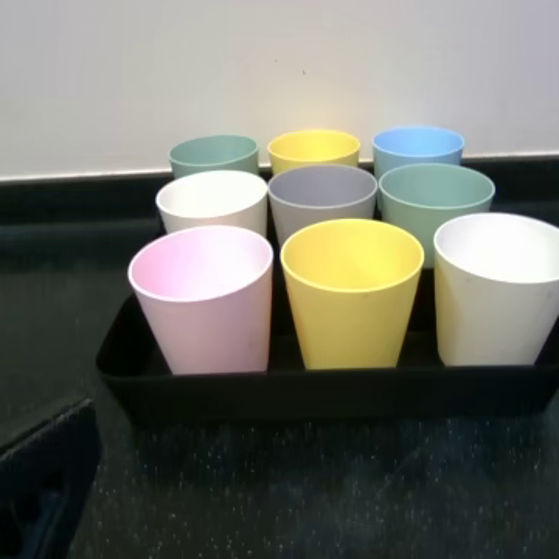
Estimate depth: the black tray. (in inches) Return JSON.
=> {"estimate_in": 10.5}
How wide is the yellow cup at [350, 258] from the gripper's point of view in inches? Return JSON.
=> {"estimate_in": 2.5}
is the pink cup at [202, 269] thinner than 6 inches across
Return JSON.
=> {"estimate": true}
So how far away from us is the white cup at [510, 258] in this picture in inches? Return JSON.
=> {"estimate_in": 11.3}
